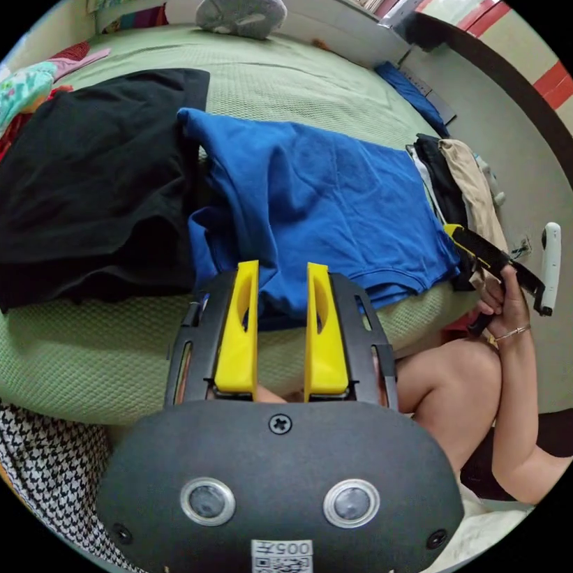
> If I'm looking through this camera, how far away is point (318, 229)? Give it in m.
0.287 m
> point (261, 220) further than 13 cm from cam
yes
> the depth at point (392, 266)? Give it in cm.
31.5 cm
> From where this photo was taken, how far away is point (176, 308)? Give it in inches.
8.6 in
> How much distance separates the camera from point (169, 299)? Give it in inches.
8.5 in
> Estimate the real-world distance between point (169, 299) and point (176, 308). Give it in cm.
1.4 cm
